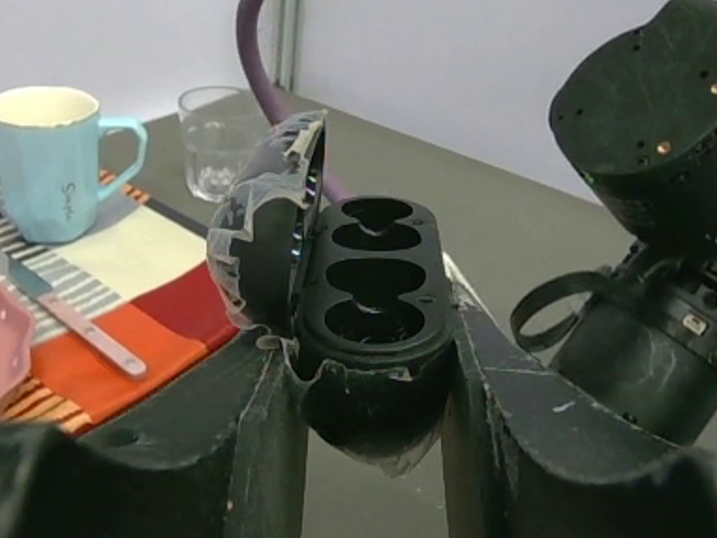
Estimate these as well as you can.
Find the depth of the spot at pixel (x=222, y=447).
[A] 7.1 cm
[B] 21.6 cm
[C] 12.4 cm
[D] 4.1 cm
[A] 7.1 cm
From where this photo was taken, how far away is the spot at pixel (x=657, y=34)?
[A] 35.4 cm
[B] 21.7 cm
[B] 21.7 cm
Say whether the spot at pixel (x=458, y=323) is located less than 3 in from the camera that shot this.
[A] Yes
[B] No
[B] No
